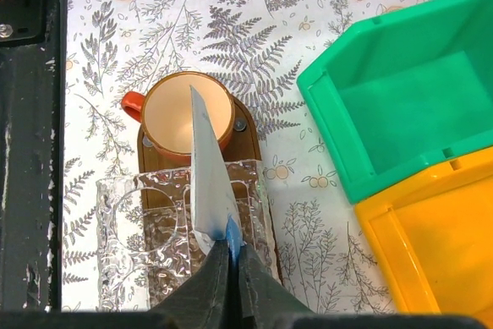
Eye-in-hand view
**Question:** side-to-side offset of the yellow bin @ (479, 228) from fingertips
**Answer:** Right: 203 millimetres.

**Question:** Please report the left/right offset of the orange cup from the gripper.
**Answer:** Left: 52 millimetres.

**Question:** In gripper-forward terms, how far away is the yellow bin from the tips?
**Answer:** Around 99 millimetres.

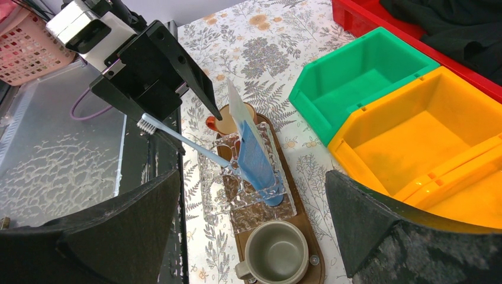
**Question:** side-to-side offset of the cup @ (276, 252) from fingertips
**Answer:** Right: 28 millimetres.

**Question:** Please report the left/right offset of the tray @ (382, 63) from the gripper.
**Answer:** Right: 221 millimetres.

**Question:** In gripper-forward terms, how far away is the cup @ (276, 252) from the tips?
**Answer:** Around 16 millimetres.

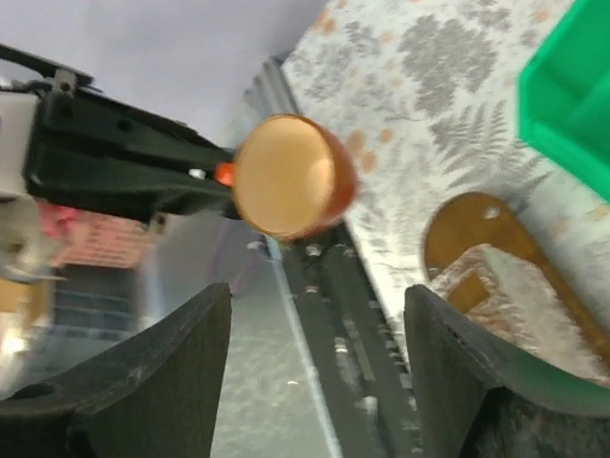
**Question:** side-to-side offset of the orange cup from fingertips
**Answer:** Left: 12 millimetres.

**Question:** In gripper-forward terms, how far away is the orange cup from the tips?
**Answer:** Around 111 millimetres.

